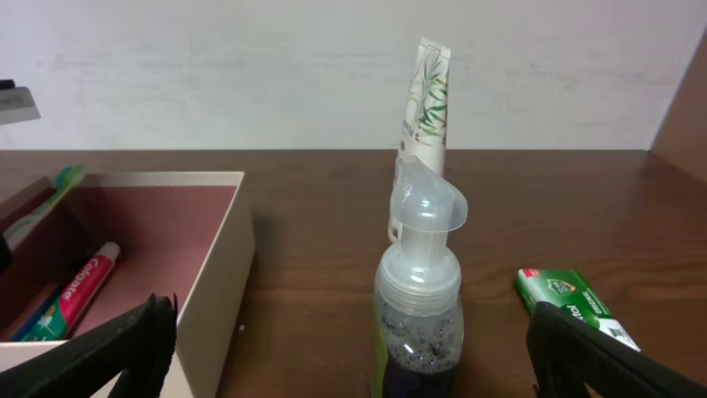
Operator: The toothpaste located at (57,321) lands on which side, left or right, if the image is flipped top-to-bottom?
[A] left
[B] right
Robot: [A] left
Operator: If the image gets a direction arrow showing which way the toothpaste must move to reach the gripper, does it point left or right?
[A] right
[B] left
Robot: [A] right
